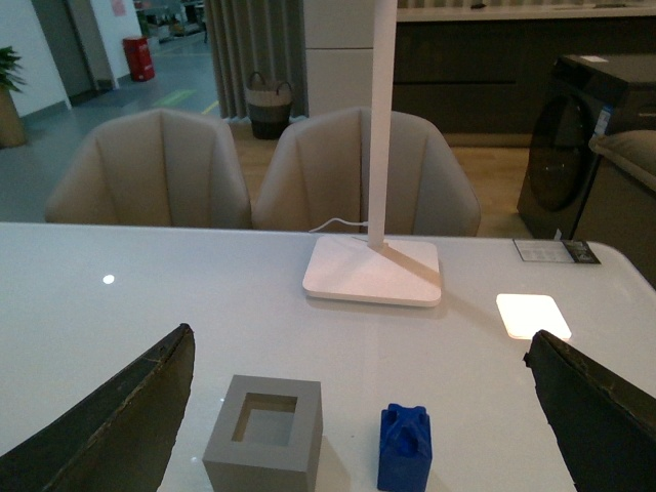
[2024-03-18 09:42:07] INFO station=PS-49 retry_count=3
(1) Taking 1000 mm as the threshold, is the lamp at (374, 269) beyond it from the camera?
Solution: No.
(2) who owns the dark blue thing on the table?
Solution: The photo can't tell me who owns it.
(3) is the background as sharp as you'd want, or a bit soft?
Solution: It's a bit soft, though the furniture back there is still recognisable.
(4) Compute the depth of the spot at (409, 314) in camera coordinates. Use a full sentence.
Solution: As far as I can tell, the spot at (409, 314) is 618 mm from the camera.
(5) Need to know the nearer one: the spot at (375, 445) or the spot at (185, 211). Use a full sentence.
Solution: Between the spot at (185, 211) and the spot at (375, 445), the nearer to the camera turns out to be the spot at (375, 445).
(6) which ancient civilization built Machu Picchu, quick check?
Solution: The Inca built Machu Picchu in the 15th century.
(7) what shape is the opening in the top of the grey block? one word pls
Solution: Square
(8) Is the spot at (366, 458) farther from the camera than the spot at (385, 336)?
Solution: No.
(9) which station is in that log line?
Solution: Station PS-49
